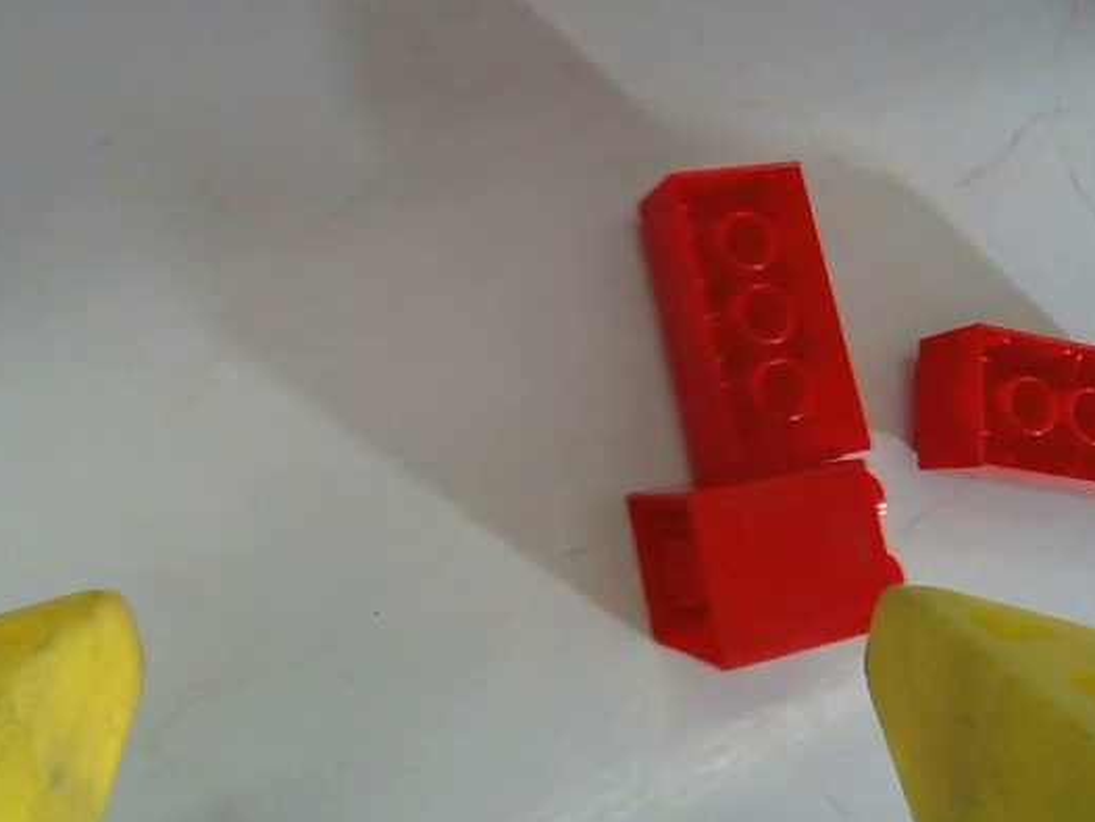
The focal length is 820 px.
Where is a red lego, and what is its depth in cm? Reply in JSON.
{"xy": [775, 567], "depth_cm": 14.8}
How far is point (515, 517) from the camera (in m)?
0.171
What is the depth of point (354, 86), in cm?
18.4
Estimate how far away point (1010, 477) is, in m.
0.183
